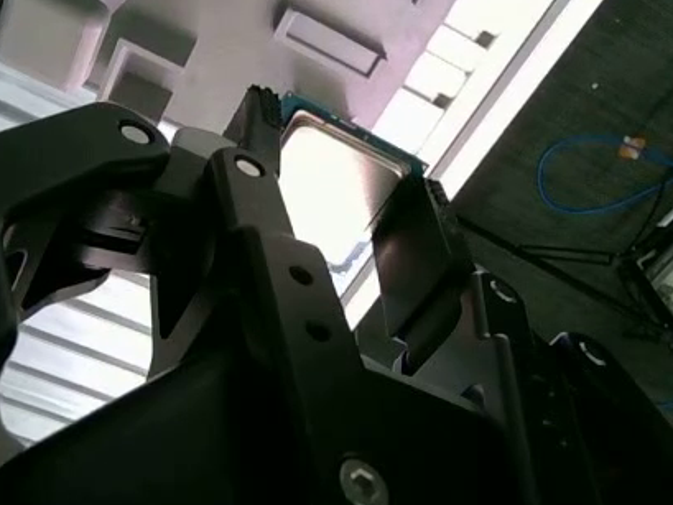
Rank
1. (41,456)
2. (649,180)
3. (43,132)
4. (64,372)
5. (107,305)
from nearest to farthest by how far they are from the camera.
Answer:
(41,456), (43,132), (107,305), (64,372), (649,180)

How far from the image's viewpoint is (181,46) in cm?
31.7

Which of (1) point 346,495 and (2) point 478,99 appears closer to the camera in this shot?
(1) point 346,495

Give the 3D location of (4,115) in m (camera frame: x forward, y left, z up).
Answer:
(0.356, 0.191, 0.078)

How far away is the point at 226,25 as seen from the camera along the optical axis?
0.324 meters

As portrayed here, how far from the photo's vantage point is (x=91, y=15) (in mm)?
188

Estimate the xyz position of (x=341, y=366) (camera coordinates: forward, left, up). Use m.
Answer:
(0.078, 0.000, -0.013)

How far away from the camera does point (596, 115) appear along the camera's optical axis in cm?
129.6

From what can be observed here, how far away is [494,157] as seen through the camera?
1.341 metres

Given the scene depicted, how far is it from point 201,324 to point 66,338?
401 millimetres

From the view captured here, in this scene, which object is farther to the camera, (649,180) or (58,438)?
(649,180)

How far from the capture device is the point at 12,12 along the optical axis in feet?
0.602

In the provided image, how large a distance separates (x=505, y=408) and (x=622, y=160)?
139.8 cm

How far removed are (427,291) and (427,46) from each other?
245 mm

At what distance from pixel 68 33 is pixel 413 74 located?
0.208m

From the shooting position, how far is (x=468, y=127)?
373 mm

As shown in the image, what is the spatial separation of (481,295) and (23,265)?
7.5 centimetres

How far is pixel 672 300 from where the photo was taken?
1378 mm

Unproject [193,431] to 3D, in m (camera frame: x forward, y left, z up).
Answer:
(0.070, 0.015, -0.019)

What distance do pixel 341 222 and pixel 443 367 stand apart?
0.052 meters

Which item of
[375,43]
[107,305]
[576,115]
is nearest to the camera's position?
[375,43]

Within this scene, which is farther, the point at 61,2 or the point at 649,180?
the point at 649,180

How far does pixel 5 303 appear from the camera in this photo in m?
0.067
